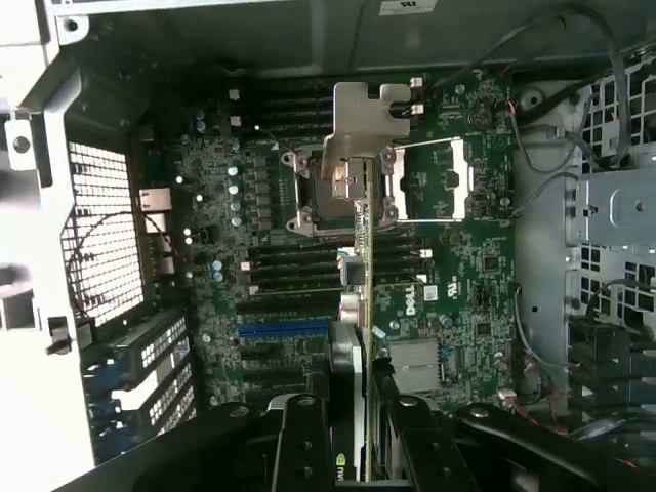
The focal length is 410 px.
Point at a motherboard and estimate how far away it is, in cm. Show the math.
Location: (466, 292)
Edge pixels: (178, 249), (512, 239)
Span in pixels = √((512 - 178)² + (249 - 239)²) = 334 px
Physical span ≈ 28.5 cm
Distance = focal length · physical span / span in pixels = 410 · 28.5 / 334 = 35.0 cm
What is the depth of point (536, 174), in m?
0.347
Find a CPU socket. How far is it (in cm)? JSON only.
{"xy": [330, 209], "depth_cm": 33.8}
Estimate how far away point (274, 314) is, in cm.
35.0
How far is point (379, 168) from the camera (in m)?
0.334
